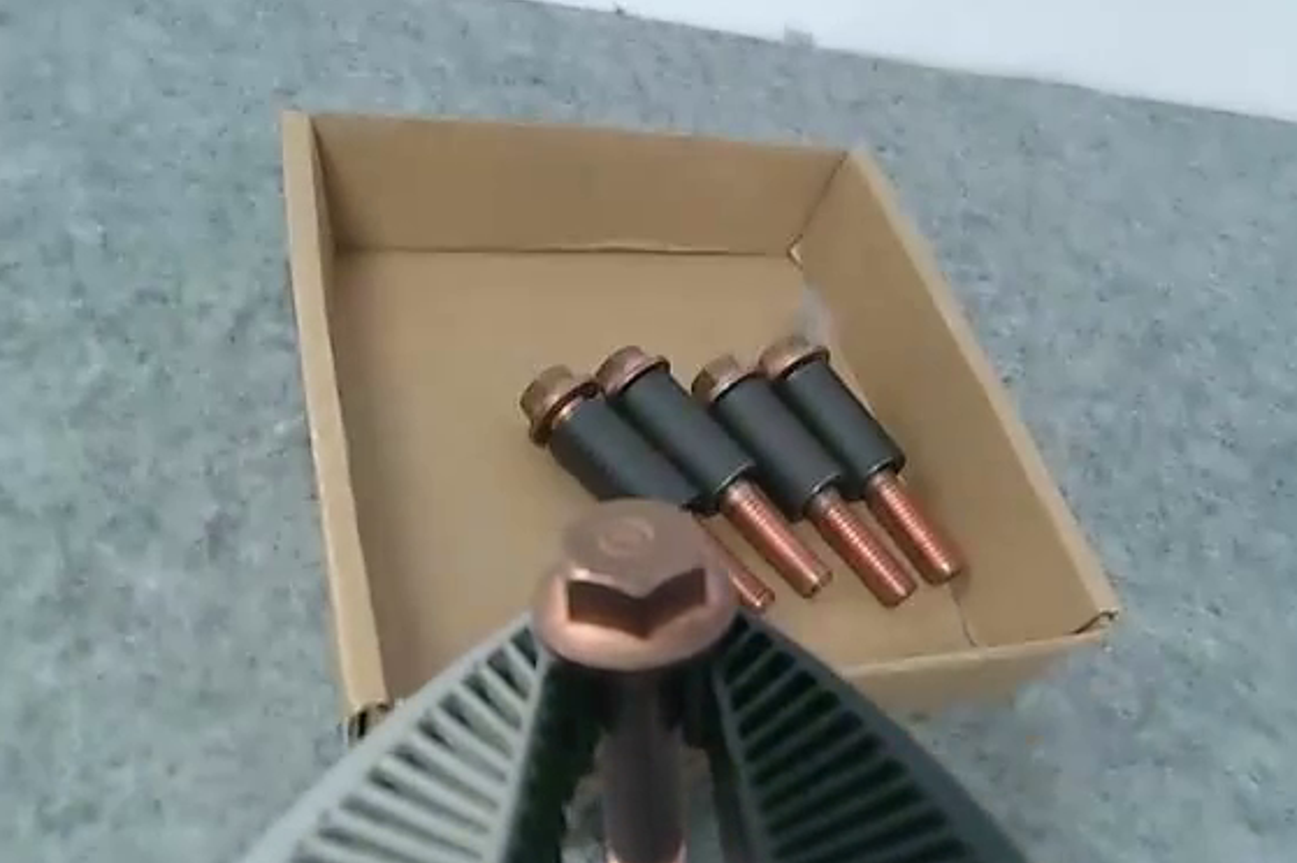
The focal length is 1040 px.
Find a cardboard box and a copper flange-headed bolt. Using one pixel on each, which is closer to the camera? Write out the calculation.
Cardboard box: at (467, 256), depth ≈ 29.1 cm
Copper flange-headed bolt: at (803, 476), depth ≈ 25.6 cm
Compare the depths: 25.6 < 29.1
Closer: copper flange-headed bolt
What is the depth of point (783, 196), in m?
0.311
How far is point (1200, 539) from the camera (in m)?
0.311
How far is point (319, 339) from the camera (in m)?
0.205
